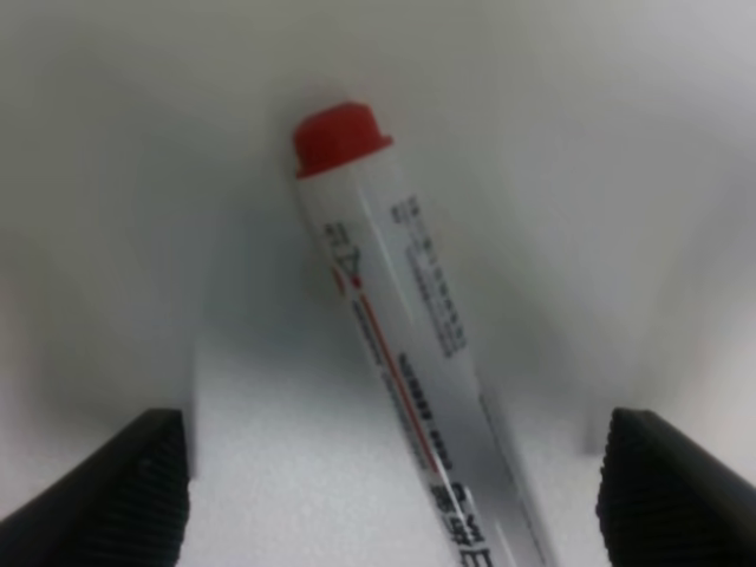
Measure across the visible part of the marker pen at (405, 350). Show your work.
Actual span ≈ 1.6 cm
Edge pixels: (372, 365), (463, 326)
Span in pixels = √((463 - 372)² + (365 - 326)²) = 99 px
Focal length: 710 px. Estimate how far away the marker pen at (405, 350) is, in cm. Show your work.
Depth = focal length · actual span / span in pixels = 710 · 1.6 / 99 = 11.5 cm
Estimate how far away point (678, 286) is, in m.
0.123
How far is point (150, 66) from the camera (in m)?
0.108
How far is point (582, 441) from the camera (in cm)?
12.7
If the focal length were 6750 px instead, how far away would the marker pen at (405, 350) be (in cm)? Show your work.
Depth = focal length · actual span / span in pixels = 6750 · 1.6 / 99 = 109.1 cm
